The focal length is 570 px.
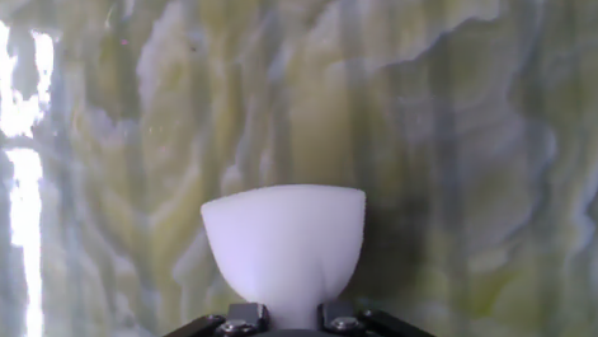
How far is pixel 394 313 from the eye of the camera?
0.284m

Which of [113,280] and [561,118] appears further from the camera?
[113,280]

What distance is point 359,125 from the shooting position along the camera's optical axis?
28.0 cm

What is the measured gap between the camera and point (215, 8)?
28.8cm

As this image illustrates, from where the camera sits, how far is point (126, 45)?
0.977ft

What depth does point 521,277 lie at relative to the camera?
0.272 meters

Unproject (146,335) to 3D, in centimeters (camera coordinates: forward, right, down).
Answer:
(30.5, -8.0, 8.7)

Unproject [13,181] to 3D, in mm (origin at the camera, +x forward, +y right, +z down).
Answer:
(313, -155, 7)

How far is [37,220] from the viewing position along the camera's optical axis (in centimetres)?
31.2

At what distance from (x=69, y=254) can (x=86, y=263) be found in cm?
1.1

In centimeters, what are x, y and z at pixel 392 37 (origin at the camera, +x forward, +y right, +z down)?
(27.4, 4.5, -6.3)

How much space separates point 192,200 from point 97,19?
107 millimetres

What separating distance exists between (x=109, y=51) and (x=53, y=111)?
0.147ft

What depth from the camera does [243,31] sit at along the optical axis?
0.940ft

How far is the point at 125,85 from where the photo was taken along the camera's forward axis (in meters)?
0.299

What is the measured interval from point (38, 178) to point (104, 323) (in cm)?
8.5

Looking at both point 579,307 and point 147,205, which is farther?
point 147,205

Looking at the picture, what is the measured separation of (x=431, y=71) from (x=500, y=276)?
102 mm

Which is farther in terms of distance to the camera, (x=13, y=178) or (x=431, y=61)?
(x=13, y=178)

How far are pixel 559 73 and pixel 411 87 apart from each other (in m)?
0.066

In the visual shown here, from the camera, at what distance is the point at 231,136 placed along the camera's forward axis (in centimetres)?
29.1
